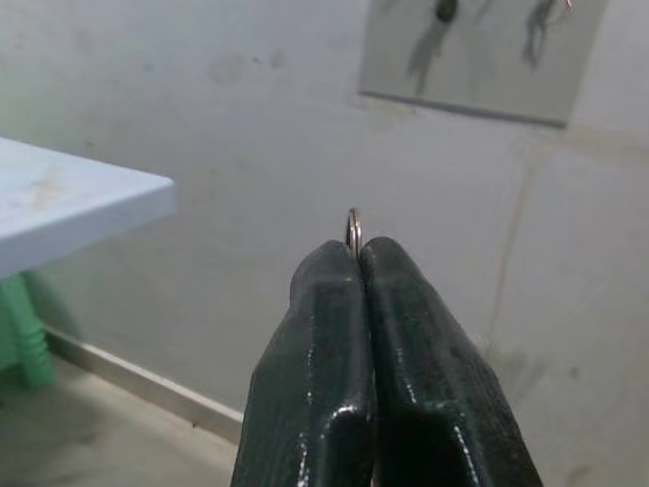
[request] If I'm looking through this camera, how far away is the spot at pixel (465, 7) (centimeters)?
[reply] Maybe 57.0 cm.
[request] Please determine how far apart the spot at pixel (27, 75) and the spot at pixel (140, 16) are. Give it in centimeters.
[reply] Looks like 31.8 cm.
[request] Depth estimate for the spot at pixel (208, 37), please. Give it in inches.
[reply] Approximately 30.2 in.
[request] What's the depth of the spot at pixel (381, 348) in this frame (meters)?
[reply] I'd say 0.066 m.
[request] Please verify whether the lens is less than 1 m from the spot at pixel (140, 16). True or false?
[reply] True.
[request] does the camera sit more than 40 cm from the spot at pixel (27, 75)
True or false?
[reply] True.
